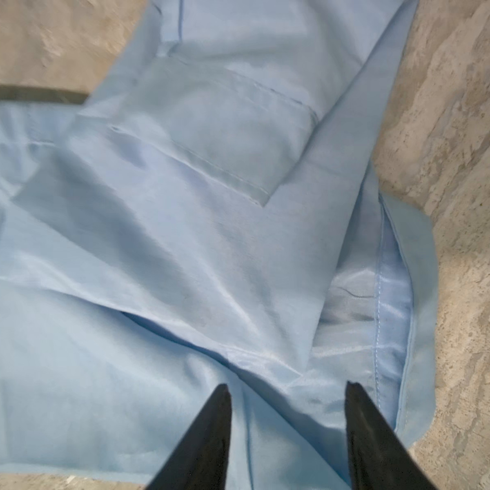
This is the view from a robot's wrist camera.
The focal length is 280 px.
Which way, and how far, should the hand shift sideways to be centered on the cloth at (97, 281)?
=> left: 3.9 in
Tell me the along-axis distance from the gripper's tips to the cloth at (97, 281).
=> 2.4 in
